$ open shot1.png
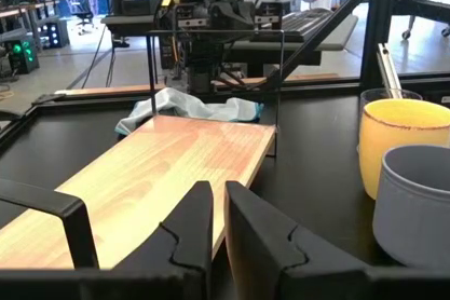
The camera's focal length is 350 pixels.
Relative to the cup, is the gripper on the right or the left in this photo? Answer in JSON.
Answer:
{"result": "left"}
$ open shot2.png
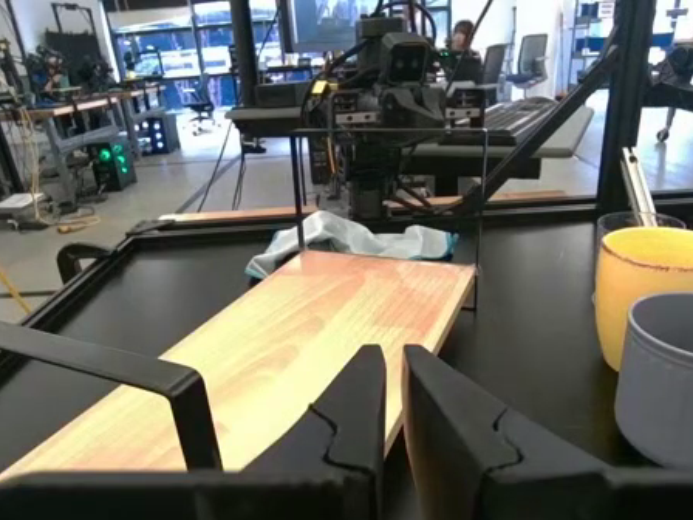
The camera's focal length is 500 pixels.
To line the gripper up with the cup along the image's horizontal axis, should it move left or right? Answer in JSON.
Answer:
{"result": "right"}
